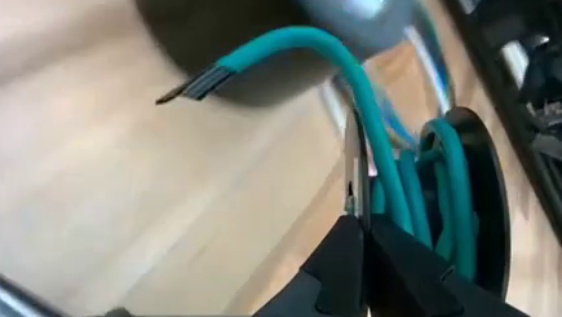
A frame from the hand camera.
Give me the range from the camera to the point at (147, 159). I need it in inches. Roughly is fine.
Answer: 7
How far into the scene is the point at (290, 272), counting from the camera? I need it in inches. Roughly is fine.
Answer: 8
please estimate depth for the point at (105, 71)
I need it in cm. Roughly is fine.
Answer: 17
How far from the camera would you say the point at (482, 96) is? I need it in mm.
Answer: 482
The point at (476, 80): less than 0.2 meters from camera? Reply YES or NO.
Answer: NO
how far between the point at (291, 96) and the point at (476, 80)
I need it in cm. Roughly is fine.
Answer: 34
